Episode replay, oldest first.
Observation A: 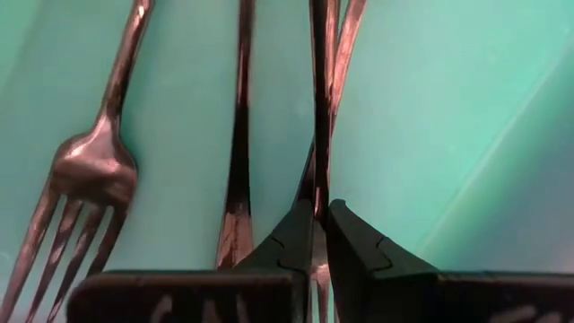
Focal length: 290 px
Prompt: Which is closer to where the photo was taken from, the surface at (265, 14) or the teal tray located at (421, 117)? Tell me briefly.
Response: Going with the surface at (265, 14).

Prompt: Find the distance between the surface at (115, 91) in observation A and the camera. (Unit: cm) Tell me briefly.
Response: About 9.0cm from the camera.

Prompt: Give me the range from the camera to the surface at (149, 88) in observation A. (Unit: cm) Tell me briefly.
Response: 9.4cm or so.

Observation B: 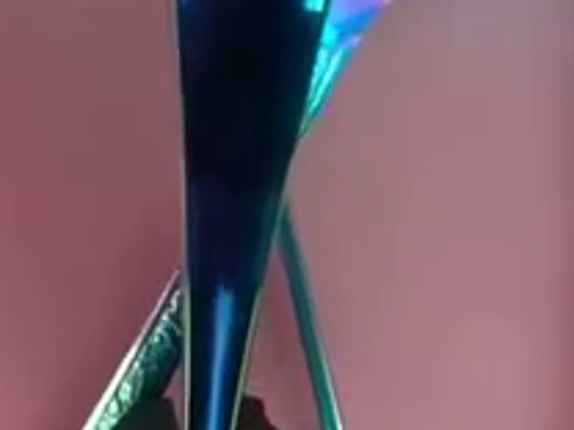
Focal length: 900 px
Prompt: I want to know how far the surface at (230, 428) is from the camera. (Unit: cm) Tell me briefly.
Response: Roughly 9.1cm.

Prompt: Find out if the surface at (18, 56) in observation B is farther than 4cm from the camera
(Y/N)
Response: Y

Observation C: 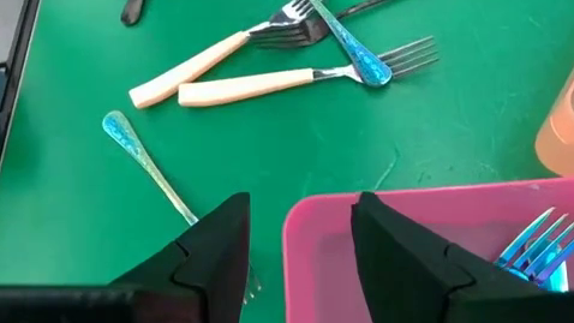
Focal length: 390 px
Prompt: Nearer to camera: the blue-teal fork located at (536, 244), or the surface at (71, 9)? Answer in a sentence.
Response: That would be the blue-teal fork located at (536, 244).

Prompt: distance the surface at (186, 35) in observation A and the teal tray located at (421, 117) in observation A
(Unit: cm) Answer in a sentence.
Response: I'd say 9.5cm.

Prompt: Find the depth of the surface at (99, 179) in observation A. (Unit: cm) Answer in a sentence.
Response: Its depth is about 9.4cm.

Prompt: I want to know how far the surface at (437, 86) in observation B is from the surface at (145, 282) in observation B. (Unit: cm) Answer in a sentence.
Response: My estimate is 4.0cm.

